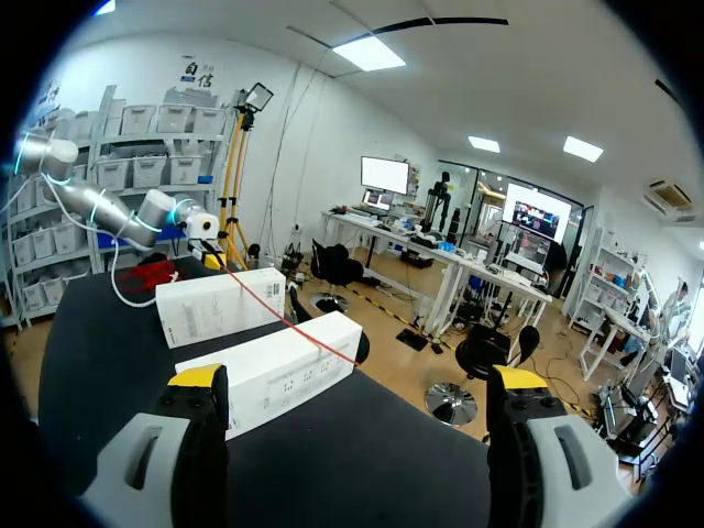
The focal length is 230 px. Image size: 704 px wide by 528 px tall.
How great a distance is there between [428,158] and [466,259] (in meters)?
4.300

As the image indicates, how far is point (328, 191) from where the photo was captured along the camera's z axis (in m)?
3.222

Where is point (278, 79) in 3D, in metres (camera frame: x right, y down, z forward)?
(-0.935, -2.242, 1.937)

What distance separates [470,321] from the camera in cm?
227.3

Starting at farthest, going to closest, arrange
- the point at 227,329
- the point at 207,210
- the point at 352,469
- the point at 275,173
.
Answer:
the point at 275,173 > the point at 207,210 > the point at 227,329 > the point at 352,469

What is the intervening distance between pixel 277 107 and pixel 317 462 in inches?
118.62

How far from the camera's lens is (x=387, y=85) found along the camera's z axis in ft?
8.028

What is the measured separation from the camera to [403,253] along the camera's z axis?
4.140 metres

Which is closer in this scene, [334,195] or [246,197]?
[246,197]

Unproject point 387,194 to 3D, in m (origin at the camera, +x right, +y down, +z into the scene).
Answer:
(0.338, -0.854, 2.526)

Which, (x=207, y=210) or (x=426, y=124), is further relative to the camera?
(x=426, y=124)

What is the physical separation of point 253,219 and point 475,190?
15.832ft

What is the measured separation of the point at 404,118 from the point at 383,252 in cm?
264.0

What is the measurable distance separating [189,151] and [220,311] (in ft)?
5.662

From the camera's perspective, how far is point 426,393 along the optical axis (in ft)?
4.254

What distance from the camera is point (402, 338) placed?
6.057 feet

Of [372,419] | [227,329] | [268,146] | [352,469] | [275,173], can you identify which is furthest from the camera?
[275,173]

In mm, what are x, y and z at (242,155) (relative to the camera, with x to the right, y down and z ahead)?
(-1204, -1186, 1995)

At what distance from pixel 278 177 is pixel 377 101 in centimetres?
218.5

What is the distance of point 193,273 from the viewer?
599 mm

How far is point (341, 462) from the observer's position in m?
0.228

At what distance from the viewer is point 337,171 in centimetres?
319.2

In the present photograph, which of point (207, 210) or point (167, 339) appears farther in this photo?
point (207, 210)
